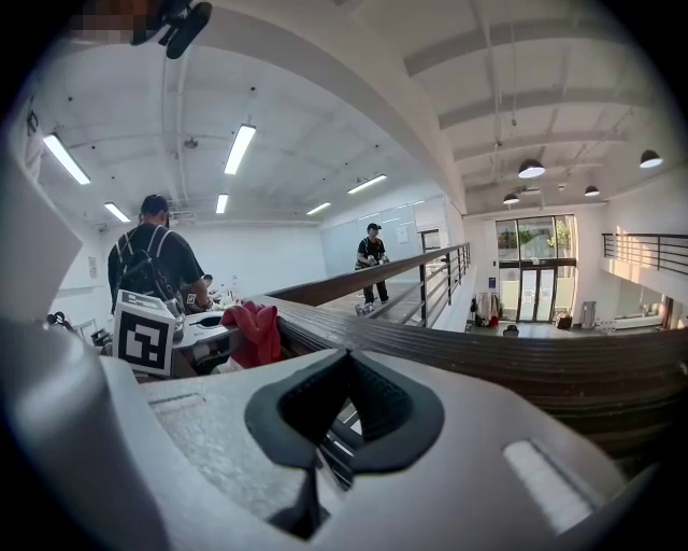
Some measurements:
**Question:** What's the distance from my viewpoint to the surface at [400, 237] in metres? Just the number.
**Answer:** 4.76

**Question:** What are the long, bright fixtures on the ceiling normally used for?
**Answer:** They are used to light up the room.

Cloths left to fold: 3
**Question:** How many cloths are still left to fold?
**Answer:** There are 3 cloths left to fold.

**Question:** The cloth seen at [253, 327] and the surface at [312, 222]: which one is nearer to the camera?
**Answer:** cloth seen at [253, 327]

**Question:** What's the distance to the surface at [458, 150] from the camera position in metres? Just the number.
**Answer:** 3.27

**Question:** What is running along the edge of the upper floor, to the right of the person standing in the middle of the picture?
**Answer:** It is a railing with dark horizontal bars.

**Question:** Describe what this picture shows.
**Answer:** A wide-angle view from a gripper shows two people in dark clothes on the upper level of a bright white room, with a red cloth nearby and tall glass doors on the floor below.

